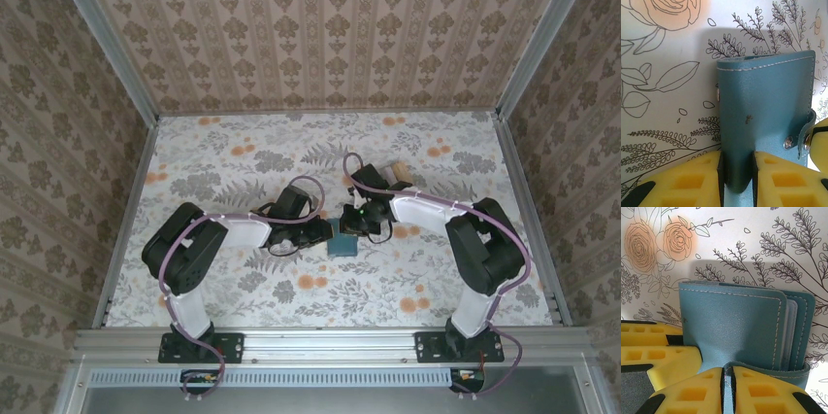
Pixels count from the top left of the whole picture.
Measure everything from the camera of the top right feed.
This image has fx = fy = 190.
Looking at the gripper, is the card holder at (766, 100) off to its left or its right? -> In this image, the card holder at (766, 100) sits on the gripper's right.
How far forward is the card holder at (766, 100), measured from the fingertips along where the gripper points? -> Moving straight along its axis, the tool tip reaches the level of the card holder at (766, 100) after 0.7 centimetres.
